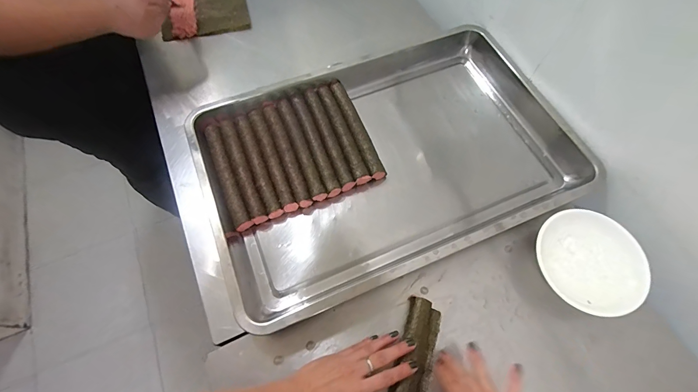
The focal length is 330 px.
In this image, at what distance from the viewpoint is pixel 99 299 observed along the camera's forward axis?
1.248 meters

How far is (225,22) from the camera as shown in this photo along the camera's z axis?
2.287ft

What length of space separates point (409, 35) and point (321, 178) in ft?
1.342

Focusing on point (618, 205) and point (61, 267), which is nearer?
point (618, 205)

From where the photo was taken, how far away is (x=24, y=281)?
1.163 m

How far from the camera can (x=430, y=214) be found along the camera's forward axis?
52.1 centimetres

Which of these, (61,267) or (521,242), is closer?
(521,242)

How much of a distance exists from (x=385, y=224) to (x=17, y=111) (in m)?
0.819

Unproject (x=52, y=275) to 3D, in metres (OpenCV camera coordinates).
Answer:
(-1.088, 0.293, 1.204)

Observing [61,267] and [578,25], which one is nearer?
[578,25]

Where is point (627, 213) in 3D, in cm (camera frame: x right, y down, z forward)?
(43.0, 2.7, 50.7)

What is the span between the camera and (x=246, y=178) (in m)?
0.522

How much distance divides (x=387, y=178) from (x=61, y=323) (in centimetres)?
136.3

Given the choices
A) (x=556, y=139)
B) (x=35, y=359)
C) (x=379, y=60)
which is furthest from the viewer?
(x=35, y=359)

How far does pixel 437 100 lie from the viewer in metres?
0.627

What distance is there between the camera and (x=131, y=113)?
2.874 ft

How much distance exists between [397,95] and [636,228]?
1.444 feet

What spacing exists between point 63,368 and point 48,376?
0.042 metres

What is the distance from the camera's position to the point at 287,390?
0.382 meters

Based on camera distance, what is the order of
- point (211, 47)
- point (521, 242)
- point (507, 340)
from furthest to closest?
point (211, 47), point (521, 242), point (507, 340)

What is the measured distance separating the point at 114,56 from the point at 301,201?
54.8 cm

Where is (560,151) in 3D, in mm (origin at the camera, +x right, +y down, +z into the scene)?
(357, -76, 554)

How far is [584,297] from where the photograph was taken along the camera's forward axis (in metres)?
0.454
